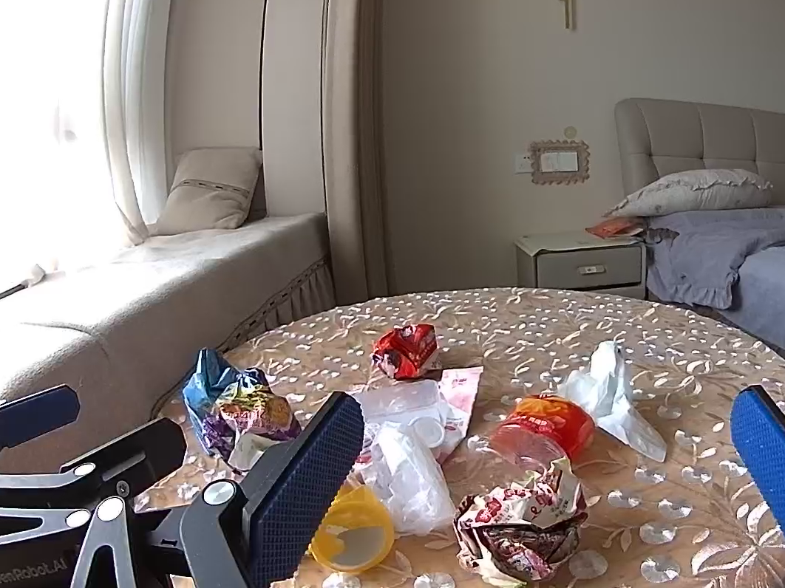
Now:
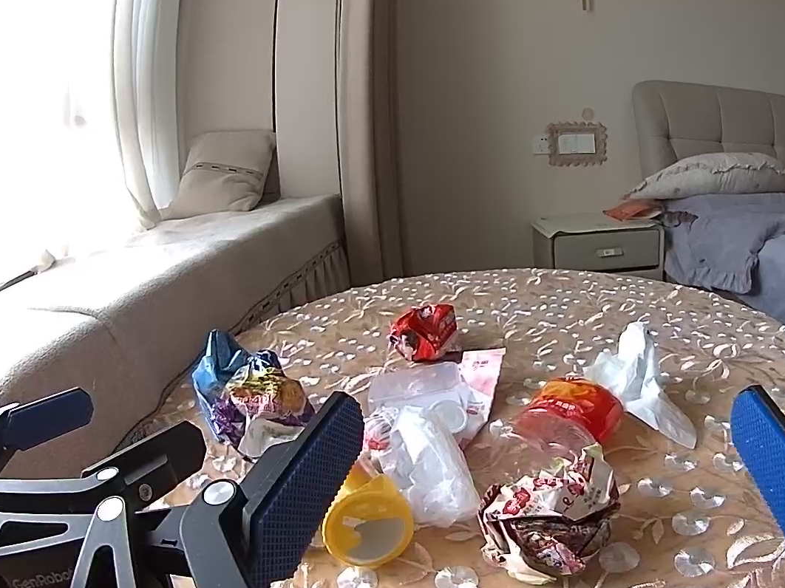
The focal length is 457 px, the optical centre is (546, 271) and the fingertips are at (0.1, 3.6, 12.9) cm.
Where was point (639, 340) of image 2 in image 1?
[610, 358]
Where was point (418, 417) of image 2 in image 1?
[397, 432]
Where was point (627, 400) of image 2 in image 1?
[599, 416]
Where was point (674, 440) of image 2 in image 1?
[644, 454]
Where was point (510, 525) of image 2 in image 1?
[482, 533]
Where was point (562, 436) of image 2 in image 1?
[534, 451]
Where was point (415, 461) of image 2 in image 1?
[394, 473]
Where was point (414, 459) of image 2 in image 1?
[393, 471]
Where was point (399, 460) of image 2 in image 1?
[379, 472]
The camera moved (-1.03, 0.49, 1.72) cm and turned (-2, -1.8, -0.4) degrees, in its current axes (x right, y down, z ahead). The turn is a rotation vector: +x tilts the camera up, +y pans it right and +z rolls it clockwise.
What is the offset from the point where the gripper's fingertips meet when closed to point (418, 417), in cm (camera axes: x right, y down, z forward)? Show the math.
Match in image 1: (397, 432)
Lens distortion: too large to triangulate
Estimated depth ≈ 24.2 cm
Right of the camera ≈ -7.2 cm
Down from the camera ≈ 8.3 cm
Offset = (right, down, depth) − fingertips = (-7.2, 8.3, 24.2) − (0.1, 3.6, 12.9) = (-7.3, 4.7, 11.3) cm
Is that point where the fingertips would close? no
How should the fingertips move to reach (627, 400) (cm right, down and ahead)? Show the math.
Match in image 1: (599, 416)
Lens distortion: too large to triangulate
Estimated depth ≈ 35.1 cm
Right of the camera ≈ 6.6 cm
Down from the camera ≈ 10.4 cm
Offset = (right, down, depth) − fingertips = (6.6, 10.4, 35.1) − (0.1, 3.6, 12.9) = (6.5, 6.8, 22.2) cm
Is that point where the fingertips would close? no
